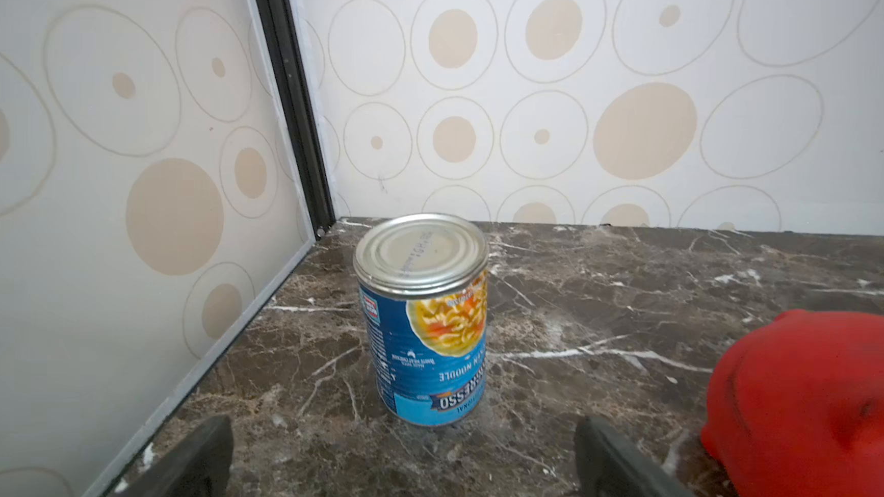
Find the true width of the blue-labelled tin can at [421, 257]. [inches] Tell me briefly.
3 in or so.
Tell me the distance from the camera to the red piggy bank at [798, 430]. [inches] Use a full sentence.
The camera is 5 in from the red piggy bank at [798, 430].
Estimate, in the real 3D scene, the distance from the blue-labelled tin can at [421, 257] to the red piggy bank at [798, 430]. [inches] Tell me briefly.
Estimated: 7 in.
